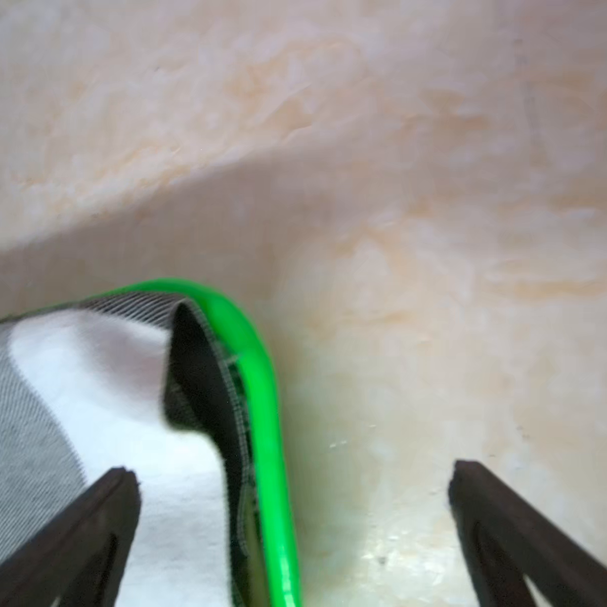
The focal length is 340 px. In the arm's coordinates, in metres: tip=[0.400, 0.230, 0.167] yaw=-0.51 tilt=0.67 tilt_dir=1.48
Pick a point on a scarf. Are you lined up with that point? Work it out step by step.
Scarf: at (12, 400)
Where the gripper would land if lowered vertically: (354, 410)
Gap right in the image ≈ -0.164 m
Gap up in the image ≈ 0.011 m
Image right, in the arm's axes = (cos(yaw), sin(yaw)) = (cos(-0.51), sin(-0.51)) = (0.873, -0.488)
Image up, in the arm's axes = (-sin(yaw), cos(yaw)) = (0.488, 0.873)
Move = gap right × image right + gap up × image up = -0.164 × (0.873, -0.488) + 0.011 × (0.488, 0.873) = (-0.138, 0.090) m
Goal = tip + move = (0.400, 0.230) + (-0.138, 0.090) = (0.262, 0.320) m
Length of the move = √((-0.138)² + 0.090²) = 0.165 m
Lined up (within 0.02 m)? 0.165 ≥ 0.02, so no
